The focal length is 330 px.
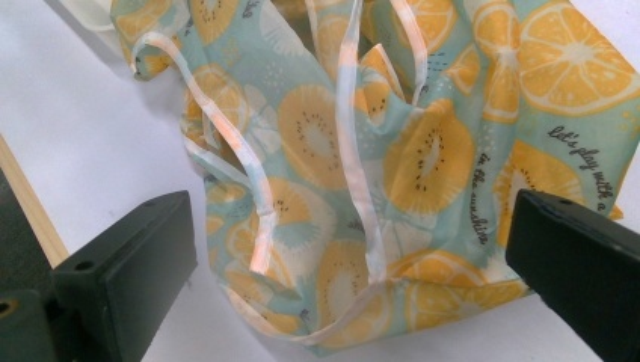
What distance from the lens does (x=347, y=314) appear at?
12.7cm

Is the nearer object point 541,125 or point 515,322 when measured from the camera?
point 541,125

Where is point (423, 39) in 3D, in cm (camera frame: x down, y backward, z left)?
(-6.0, -13.9, -4.4)

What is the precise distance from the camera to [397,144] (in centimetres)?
12.8

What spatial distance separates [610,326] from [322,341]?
0.098m

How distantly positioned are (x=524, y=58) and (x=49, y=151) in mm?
338

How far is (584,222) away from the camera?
0.070 m

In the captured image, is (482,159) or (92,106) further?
(92,106)

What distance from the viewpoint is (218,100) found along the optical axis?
16.4 cm

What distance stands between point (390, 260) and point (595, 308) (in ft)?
0.222

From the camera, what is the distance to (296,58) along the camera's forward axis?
136 mm

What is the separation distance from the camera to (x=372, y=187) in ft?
0.421

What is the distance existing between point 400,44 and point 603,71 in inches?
3.32

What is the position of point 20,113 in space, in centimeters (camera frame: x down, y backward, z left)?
(-6.0, -29.1, 26.7)

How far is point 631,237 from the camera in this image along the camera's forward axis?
0.213ft

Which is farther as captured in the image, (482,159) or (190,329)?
(190,329)

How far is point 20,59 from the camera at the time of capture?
1.057 feet

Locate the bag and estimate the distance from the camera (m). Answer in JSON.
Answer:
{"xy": [421, 151], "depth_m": 0.130}
